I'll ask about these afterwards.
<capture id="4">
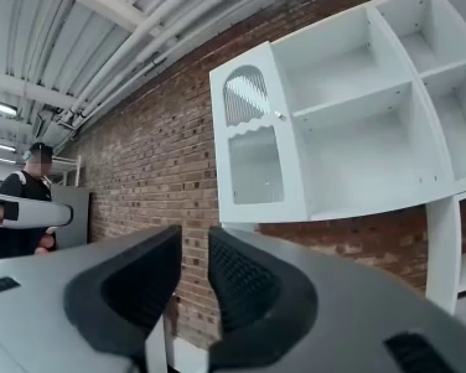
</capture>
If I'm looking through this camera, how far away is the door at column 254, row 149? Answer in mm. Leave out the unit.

634

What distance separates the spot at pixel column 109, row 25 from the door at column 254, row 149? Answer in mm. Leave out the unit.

1810

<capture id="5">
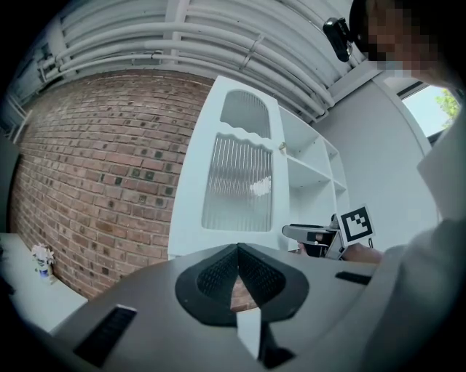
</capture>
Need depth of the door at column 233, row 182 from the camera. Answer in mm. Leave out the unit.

271

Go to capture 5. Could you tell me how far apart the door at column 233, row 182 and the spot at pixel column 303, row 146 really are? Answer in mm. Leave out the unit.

697

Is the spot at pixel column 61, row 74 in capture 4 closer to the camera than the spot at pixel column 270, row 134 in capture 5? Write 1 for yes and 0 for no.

0

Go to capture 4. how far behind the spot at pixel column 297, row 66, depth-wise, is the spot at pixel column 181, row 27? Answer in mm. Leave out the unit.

231

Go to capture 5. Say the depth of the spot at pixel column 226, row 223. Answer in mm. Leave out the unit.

239

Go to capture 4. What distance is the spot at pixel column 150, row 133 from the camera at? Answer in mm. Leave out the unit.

1421

